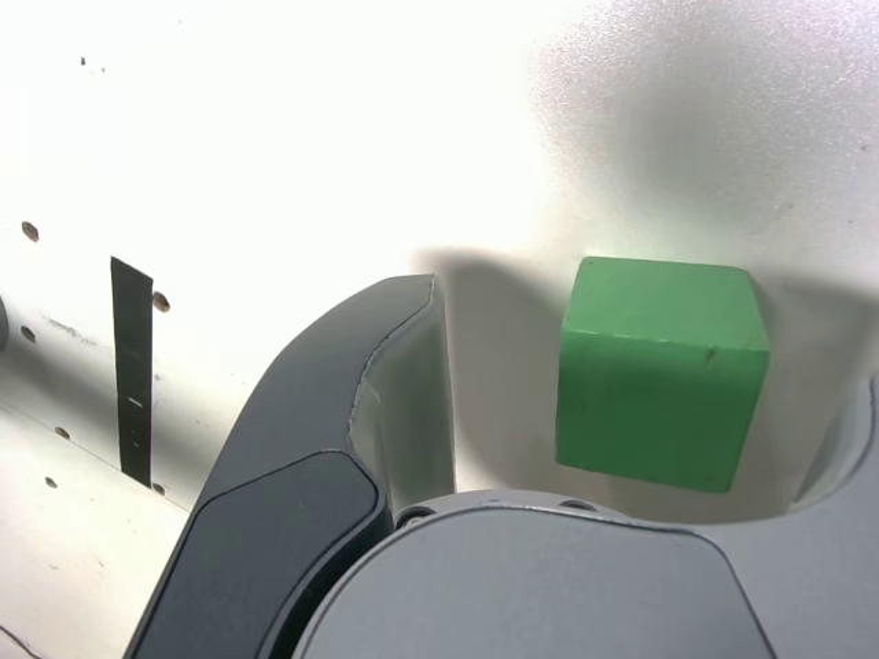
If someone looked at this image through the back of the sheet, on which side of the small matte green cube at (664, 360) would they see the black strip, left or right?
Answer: right
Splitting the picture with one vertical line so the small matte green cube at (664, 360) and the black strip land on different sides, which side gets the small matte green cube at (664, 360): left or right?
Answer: right
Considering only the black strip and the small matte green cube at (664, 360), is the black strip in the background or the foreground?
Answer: the background
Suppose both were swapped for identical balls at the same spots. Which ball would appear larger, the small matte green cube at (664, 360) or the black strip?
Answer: the small matte green cube
